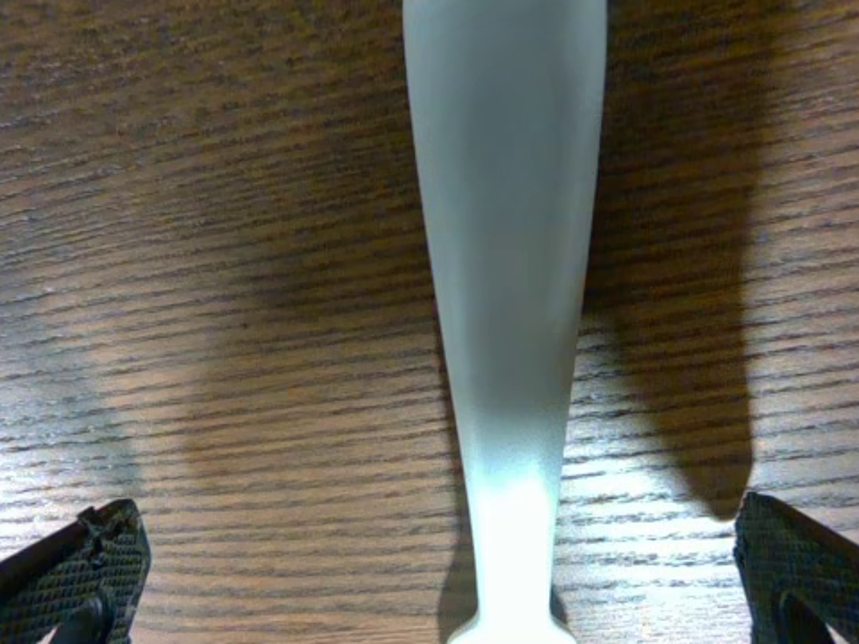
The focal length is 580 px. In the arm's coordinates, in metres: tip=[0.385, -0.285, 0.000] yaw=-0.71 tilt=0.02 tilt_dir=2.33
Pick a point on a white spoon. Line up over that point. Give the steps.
White spoon: pixel (505, 54)
Going straight down, the gripper lands at: (426, 501)
Error right in the image ≈ 0.008 m
Error up in the image ≈ 0.072 m
Image right, in the arm's axes = (cos(yaw), sin(yaw)) = (cos(-0.71), sin(-0.71)) = (0.758, -0.652)
Image up, in the arm's axes = (-sin(yaw), cos(yaw)) = (0.652, 0.758)
Move = error right × image right + error up × image up = 0.008 × (0.758, -0.652) + 0.072 × (0.652, 0.758) = (0.053, 0.049) m
Goal = tip + move = (0.385, -0.285) + (0.053, 0.049) = (0.438, -0.236) m
Length of the move = √(0.053² + 0.049²) = 0.072 m
Already lined up (within 0.02 m)? 0.072 ≥ 0.02, so no
